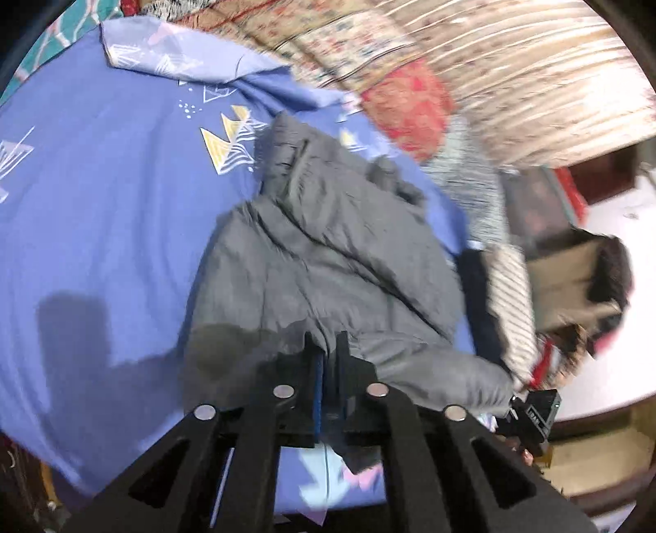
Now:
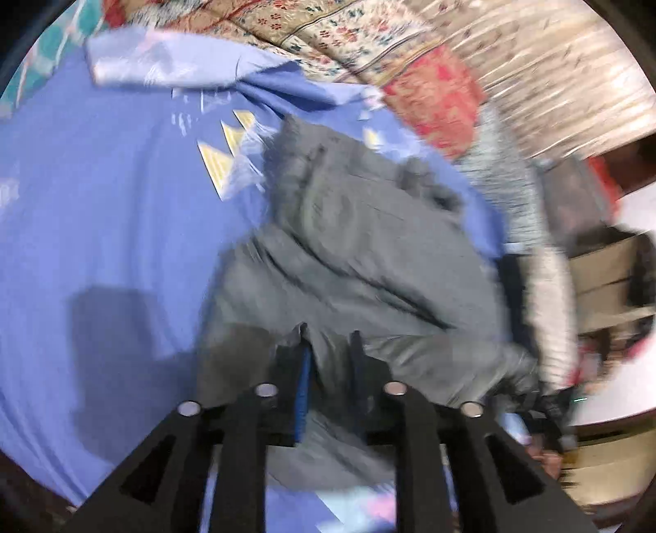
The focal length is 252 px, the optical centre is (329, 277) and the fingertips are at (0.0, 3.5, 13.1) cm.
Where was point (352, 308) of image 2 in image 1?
[326, 273]
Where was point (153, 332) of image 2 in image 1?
[158, 285]
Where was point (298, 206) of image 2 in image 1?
[284, 183]
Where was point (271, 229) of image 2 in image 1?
[261, 199]
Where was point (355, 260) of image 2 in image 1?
[331, 232]
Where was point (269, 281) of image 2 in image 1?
[258, 241]
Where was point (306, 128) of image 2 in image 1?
[293, 124]
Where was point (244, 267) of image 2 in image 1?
[240, 226]
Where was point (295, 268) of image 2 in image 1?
[280, 232]
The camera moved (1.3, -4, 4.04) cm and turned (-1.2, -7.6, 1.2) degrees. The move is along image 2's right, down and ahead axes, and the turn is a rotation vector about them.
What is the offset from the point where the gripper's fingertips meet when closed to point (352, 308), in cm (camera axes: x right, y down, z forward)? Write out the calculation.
In image 1: (326, 273)
Lens distortion: small
Corrected for the turn = (326, 273) rotated by (1.2, 7.6, -1.2) degrees = (359, 267)
Disparity in y = 267 - 308 = -41 px
Pixels from centre = 267 - 277 = -10 px
Depth = (focal length × move down - pixels from centre × move ahead) / disparity = (252 × (-4) - (-10) × 4.04) / (-41) = (-1008 - (-40.4)) / (-41) = -967.6 / (-41) = 23.6 cm
Right of the camera = (x - centre x) × depth / focal length = (352 - 329) × 23.6 / 252 = 2.2 cm
Down from the camera = (y - centre y) × depth / focal length = (308 - 277) × 23.6 / 252 = 2.9 cm
Offset = (right, down, depth) - fingertips = (2.2, 2.9, 23.6) - (0.0, 3.5, 13.1) = (2.2, -0.6, 10.5) cm
If I closed now, would that point be between the fingertips? no
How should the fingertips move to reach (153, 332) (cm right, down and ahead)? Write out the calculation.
In image 1: (158, 285)
Lens distortion: too large to triangulate
Estimated depth ≈ 15.8 cm
Right of the camera ≈ -13.6 cm
Down from the camera ≈ 4.2 cm
Offset = (right, down, depth) - fingertips = (-13.6, 4.2, 15.8) - (0.0, 3.5, 13.1) = (-13.6, 0.7, 2.7) cm
If I closed now, would that point be between the fingertips? no
